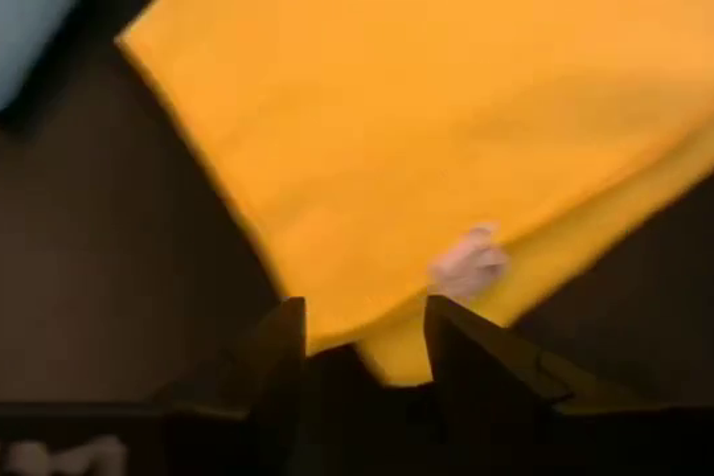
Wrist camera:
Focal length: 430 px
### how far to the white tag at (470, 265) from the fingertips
43 mm

